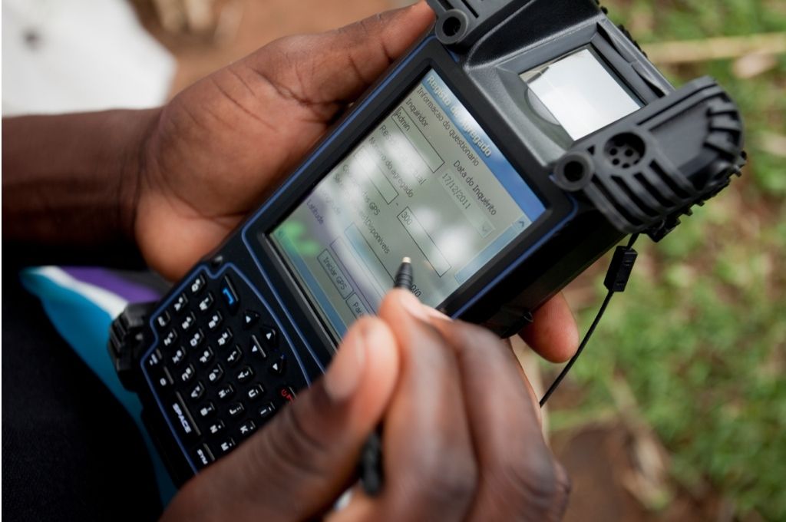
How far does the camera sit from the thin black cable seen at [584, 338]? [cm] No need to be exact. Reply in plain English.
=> The distance from the camera to the thin black cable seen at [584, 338] is 42 centimetres.
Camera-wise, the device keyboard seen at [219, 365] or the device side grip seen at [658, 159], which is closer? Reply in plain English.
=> In this photo, of the device keyboard seen at [219, 365] and the device side grip seen at [658, 159], the one closer to the camera is the device side grip.
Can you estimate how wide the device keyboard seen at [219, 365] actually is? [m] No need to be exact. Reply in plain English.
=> The estimated width of the device keyboard seen at [219, 365] is 0.07 metres.
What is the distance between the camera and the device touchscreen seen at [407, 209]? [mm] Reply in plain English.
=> From the viewpoint of this photo, the device touchscreen seen at [407, 209] is 398 millimetres away.
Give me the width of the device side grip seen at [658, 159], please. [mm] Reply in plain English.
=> In reality, the device side grip seen at [658, 159] is 35 millimetres wide.
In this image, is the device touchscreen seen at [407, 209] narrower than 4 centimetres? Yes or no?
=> no
